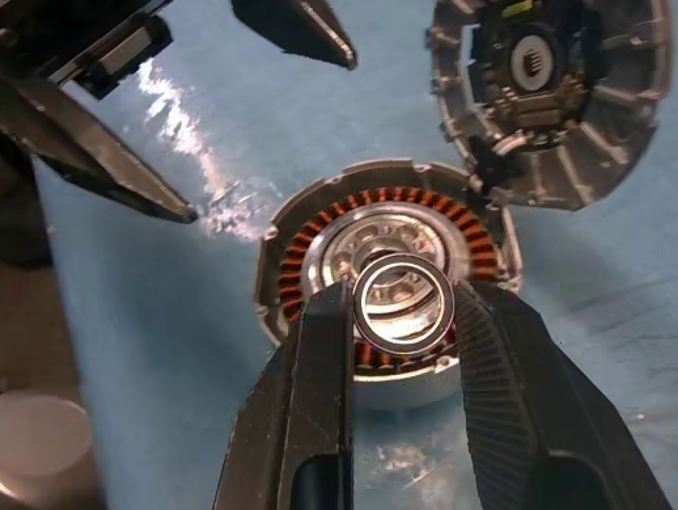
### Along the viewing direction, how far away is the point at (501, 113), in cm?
About 16.8 cm.

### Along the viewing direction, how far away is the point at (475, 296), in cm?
About 8.8 cm.

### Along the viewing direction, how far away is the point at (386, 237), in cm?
About 18.5 cm.

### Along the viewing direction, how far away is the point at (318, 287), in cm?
About 17.9 cm.

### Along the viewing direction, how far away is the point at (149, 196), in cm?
About 12.7 cm.

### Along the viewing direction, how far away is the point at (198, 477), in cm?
About 18.6 cm.

